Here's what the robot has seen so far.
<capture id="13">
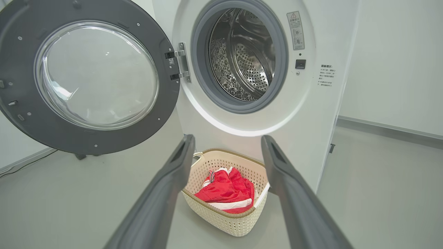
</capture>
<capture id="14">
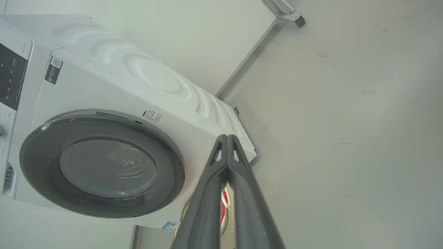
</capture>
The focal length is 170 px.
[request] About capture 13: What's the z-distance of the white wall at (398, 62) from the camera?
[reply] Close to 27.9 inches.
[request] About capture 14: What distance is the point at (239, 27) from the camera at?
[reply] That's 36.7 inches.
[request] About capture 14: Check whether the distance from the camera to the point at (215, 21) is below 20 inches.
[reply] No.
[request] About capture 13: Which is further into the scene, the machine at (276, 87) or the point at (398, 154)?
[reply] The point at (398, 154), by depth.
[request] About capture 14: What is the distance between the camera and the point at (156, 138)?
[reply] 19.2 inches.
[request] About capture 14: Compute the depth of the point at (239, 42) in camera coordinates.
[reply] The camera is 38.4 inches from the point at (239, 42).
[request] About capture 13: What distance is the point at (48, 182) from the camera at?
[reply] The camera is 33.0 inches from the point at (48, 182).
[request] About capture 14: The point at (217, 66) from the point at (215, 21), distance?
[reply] The distance is about 9.1 inches.
